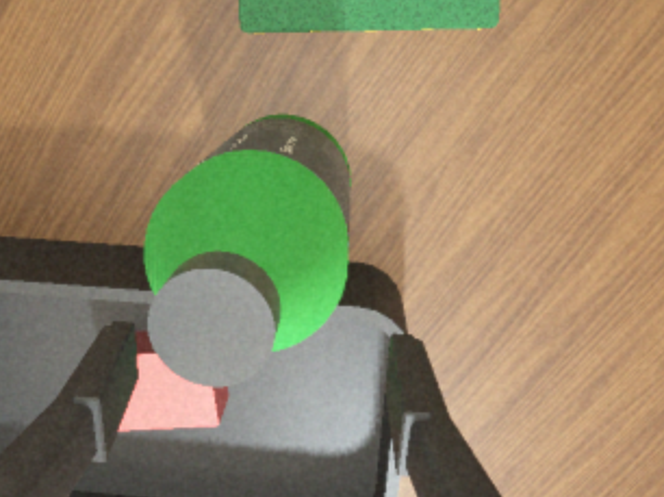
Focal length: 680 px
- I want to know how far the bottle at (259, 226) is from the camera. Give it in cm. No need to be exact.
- Its depth is about 18 cm.
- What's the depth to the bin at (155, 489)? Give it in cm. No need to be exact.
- Somewhere near 36 cm.
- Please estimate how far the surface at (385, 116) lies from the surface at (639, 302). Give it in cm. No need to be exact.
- Just about 15 cm.
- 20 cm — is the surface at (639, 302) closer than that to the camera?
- no
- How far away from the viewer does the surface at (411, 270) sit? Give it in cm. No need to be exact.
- The depth is 32 cm.
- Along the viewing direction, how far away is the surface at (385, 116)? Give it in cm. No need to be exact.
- 30 cm or so.
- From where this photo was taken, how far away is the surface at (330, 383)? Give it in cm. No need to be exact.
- About 34 cm from the camera.
